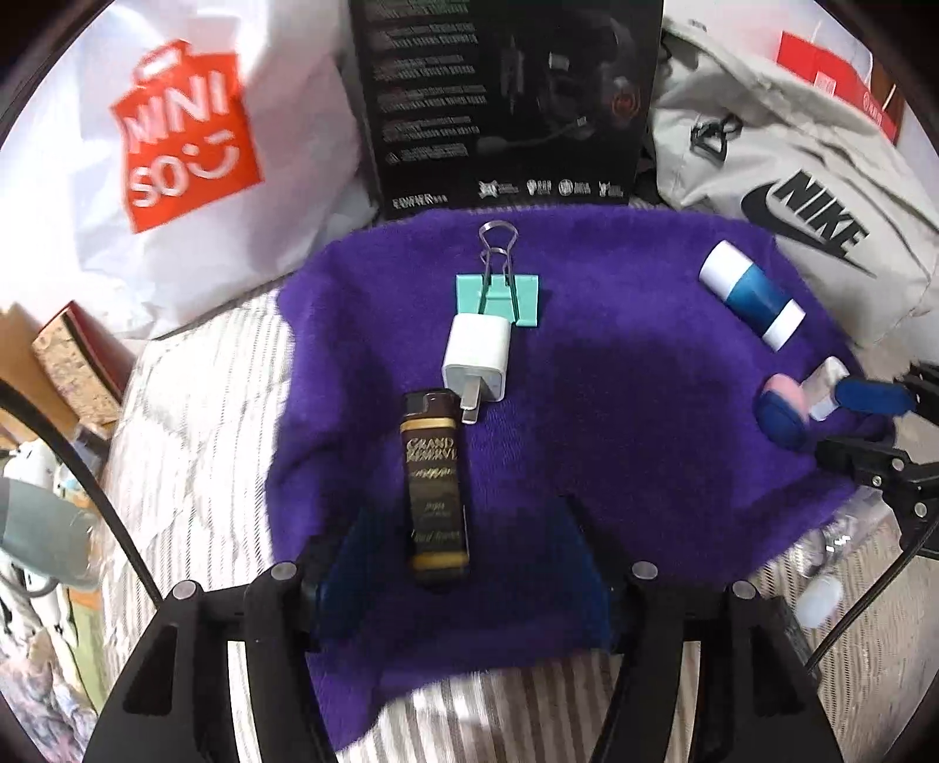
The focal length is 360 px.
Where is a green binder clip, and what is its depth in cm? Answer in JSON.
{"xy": [499, 297], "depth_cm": 17.4}
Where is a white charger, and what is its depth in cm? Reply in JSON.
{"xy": [477, 355], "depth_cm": 14.3}
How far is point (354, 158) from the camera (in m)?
0.194
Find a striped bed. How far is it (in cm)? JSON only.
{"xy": [194, 446], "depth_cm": 16.4}
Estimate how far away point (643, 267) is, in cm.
20.4
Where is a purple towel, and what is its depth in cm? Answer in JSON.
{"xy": [617, 411], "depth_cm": 15.7}
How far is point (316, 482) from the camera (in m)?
0.114
